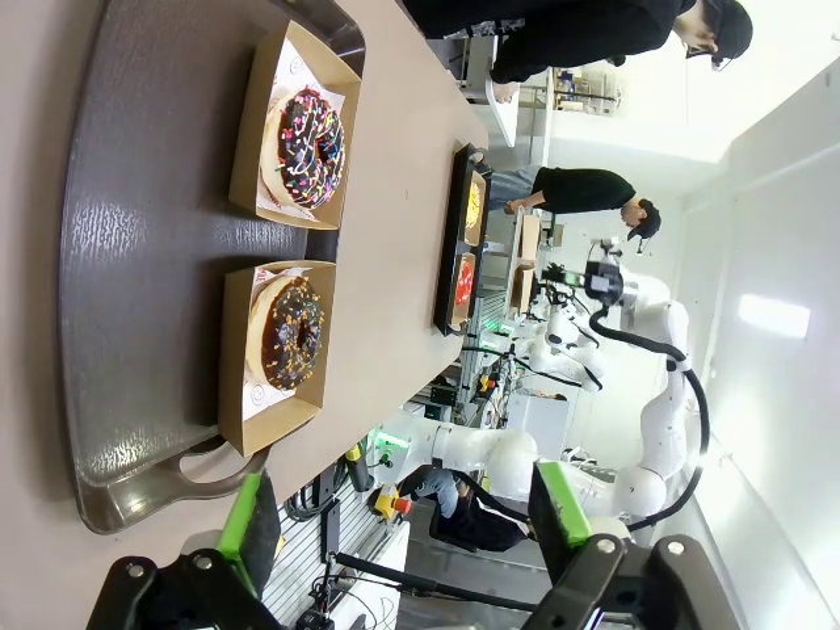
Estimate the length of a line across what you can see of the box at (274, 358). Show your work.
Real size ≈ 14.6 cm
Endpoints: (270, 444), (280, 263)
Size in pixels = √((280 - 270)² + (444 - 263)²) = 181 px
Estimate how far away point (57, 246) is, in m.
0.192
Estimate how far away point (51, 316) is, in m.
0.196
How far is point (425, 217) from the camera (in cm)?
77.0
